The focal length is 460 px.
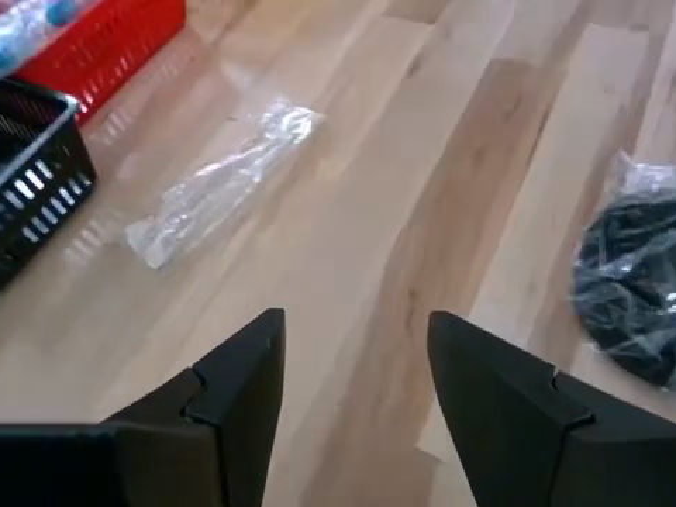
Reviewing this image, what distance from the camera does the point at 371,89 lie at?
0.282 m

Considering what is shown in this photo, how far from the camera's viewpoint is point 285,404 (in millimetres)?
190

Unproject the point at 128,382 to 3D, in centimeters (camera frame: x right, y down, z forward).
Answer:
(-9.5, 5.8, 20.1)

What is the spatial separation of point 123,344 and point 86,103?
170 mm

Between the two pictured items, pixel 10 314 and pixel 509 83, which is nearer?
pixel 10 314

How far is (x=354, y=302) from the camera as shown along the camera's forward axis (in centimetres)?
21.1

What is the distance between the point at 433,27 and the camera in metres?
0.307

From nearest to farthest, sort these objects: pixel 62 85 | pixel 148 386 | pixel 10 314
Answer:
pixel 148 386, pixel 10 314, pixel 62 85

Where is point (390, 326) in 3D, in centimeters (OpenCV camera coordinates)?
(2.3, 3.2, 20.4)

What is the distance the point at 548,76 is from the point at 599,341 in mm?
164

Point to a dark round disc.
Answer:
(671,288)

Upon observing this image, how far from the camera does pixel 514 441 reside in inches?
2.73

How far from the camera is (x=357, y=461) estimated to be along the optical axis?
177mm

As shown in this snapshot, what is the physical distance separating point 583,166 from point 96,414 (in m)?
0.262

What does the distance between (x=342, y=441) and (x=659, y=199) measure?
0.559ft

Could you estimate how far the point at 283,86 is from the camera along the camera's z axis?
0.956 feet

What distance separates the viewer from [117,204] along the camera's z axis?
254mm

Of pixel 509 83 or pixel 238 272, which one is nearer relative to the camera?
pixel 238 272
